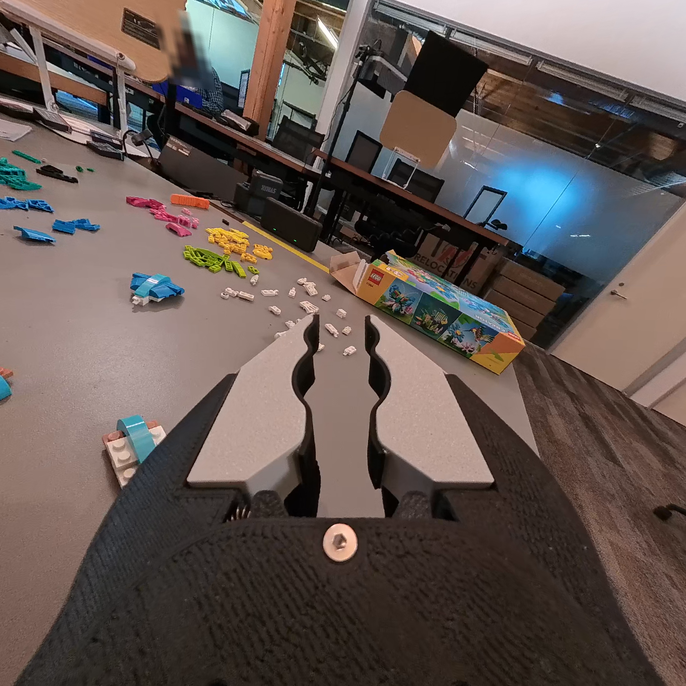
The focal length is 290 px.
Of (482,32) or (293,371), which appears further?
(482,32)

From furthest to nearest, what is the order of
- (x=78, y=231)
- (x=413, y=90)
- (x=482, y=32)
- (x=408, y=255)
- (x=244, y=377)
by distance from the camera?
1. (x=482, y=32)
2. (x=408, y=255)
3. (x=413, y=90)
4. (x=78, y=231)
5. (x=244, y=377)

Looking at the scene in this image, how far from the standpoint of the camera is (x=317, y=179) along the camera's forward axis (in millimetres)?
1827

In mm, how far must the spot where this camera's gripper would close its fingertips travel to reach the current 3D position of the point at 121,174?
611

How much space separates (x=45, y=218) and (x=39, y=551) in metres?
0.34

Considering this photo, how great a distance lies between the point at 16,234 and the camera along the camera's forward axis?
262mm

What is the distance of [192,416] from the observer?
0.08 metres

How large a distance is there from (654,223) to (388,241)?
2.82 metres

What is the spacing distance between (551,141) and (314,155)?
8.408 ft

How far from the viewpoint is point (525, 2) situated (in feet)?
8.64

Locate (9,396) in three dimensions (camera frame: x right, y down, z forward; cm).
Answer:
(-17.6, 2.8, 15.1)

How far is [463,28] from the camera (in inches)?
112.72

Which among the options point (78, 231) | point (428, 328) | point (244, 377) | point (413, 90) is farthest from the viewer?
point (413, 90)

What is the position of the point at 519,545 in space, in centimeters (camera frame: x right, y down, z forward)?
(3.2, 3.7, 5.3)

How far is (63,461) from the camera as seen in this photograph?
13.8cm

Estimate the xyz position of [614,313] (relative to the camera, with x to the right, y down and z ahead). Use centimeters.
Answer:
(301.3, -32.3, 319.2)

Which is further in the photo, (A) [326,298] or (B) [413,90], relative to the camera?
(B) [413,90]

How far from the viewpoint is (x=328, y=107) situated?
3.54 meters

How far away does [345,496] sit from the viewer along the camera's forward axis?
181 millimetres

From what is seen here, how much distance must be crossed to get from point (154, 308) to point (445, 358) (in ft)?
1.19

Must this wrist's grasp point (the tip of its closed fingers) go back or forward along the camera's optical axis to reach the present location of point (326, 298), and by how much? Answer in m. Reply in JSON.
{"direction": "forward", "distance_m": 0.263}

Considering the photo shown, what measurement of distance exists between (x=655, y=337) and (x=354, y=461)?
4455mm

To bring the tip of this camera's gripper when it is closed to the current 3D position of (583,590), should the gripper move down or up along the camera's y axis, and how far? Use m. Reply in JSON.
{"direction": "down", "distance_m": 0.054}

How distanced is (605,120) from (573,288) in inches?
63.72

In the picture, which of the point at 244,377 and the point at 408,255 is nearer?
the point at 244,377

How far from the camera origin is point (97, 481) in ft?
0.45

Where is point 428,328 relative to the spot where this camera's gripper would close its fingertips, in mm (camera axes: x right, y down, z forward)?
(137, -9, 305)
